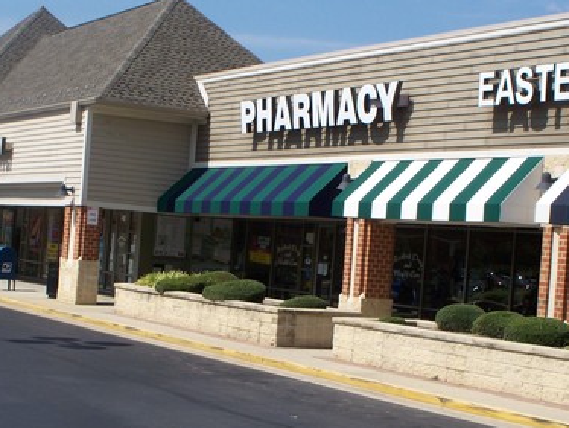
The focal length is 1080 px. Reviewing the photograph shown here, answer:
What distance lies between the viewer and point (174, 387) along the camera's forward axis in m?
15.3

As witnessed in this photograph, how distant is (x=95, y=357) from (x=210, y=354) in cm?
280

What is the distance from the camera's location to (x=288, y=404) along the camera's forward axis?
572 inches

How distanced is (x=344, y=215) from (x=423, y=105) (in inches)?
115

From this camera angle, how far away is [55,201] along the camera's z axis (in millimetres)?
31301

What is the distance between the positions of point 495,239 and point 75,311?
10671 millimetres

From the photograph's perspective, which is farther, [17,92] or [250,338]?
[17,92]

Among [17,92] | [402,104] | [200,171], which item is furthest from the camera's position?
[17,92]

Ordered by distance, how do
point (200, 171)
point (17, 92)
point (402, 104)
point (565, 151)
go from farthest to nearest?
1. point (17, 92)
2. point (200, 171)
3. point (402, 104)
4. point (565, 151)

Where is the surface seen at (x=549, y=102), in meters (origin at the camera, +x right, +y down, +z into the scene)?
(4.98, -2.08, 20.34)

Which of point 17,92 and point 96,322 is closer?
point 96,322

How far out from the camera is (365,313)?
2311 centimetres

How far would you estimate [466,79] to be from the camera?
2213 centimetres

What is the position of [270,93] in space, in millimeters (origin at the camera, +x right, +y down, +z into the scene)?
(-376, -3103, 27848)

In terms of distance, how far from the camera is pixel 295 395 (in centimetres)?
1553

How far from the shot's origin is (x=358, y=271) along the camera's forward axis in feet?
77.1

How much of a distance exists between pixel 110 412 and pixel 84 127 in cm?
1821

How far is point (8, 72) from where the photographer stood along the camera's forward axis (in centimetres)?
4054

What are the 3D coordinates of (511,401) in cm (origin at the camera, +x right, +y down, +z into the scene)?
(331, 272, 1575)

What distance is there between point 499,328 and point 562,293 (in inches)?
89.5

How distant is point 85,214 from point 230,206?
476cm

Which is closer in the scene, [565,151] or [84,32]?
[565,151]

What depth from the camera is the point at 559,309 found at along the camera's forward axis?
62.1 ft
